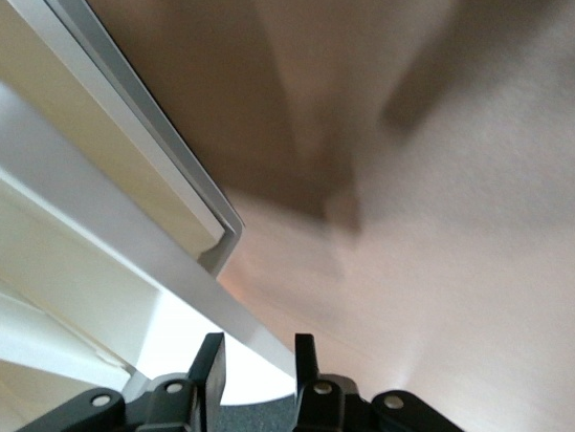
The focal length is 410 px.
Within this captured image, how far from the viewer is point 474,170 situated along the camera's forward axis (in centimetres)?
15.4

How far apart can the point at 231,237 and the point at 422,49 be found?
0.824ft

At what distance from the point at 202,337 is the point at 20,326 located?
0.121 m

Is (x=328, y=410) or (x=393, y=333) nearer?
(x=328, y=410)

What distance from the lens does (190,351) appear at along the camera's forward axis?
305 millimetres

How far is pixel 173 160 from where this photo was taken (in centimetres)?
26.8

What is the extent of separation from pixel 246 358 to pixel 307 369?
85mm

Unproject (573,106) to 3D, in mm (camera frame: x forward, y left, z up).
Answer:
(113, -80, 30)

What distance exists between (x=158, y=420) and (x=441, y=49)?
12.6 centimetres

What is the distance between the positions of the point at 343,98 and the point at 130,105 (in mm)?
132

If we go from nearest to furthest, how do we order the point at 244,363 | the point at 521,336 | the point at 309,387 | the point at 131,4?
the point at 309,387
the point at 131,4
the point at 244,363
the point at 521,336

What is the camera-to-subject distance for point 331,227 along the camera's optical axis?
0.866 feet

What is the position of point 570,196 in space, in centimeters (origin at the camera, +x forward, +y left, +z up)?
(14.1, -9.8, 0.7)

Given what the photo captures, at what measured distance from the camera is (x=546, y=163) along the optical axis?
5.29 inches

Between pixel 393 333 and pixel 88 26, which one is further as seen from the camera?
pixel 393 333

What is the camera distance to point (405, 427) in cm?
10.0

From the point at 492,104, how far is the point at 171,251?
0.356 feet

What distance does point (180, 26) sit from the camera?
0.551ft

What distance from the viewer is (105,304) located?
1.111 feet

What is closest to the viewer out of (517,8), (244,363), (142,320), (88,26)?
(517,8)

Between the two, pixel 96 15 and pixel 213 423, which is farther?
pixel 96 15

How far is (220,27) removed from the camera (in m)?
0.156

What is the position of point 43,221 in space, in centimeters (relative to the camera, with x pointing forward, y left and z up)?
(38.7, 23.6, -0.6)
